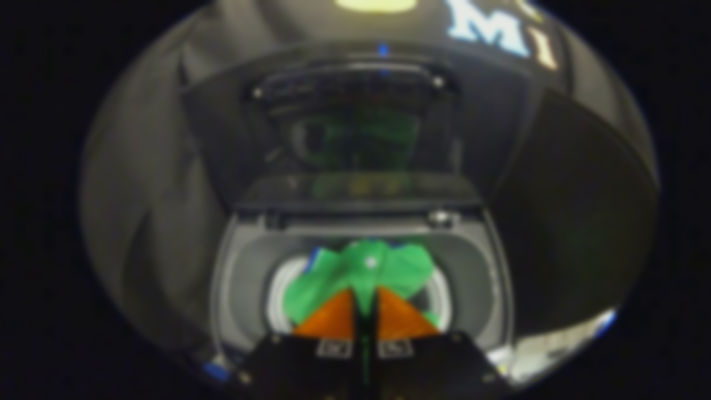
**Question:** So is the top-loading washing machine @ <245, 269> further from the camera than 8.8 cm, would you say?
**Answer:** Yes.

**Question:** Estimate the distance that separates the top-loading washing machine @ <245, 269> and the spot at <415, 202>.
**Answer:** 24.9 cm.

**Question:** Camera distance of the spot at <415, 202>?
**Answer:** 25.6 cm.

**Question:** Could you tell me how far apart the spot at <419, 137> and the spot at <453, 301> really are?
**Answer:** 25.4 cm.

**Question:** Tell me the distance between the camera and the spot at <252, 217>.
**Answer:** 26.9 cm.

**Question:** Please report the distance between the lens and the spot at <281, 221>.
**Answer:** 25.6 cm.

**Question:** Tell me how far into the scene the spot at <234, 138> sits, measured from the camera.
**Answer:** 21.4 cm.

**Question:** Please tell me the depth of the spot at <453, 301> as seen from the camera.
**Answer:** 22.3 cm.

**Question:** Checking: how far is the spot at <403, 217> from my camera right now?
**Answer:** 26.0 cm.

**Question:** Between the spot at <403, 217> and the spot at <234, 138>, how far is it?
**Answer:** 25.7 cm.

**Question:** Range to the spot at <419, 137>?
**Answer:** 20.5 cm.

